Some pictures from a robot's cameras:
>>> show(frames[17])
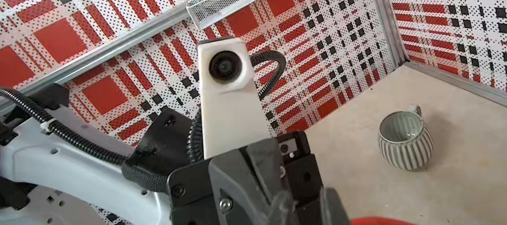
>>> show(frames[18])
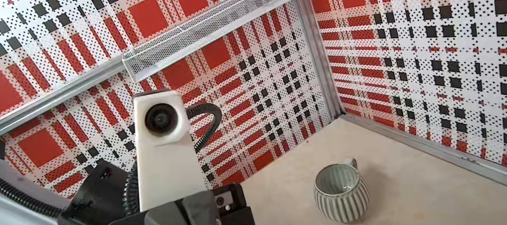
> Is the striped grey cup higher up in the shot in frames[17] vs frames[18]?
yes
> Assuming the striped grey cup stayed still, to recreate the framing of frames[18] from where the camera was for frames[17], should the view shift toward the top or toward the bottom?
toward the top
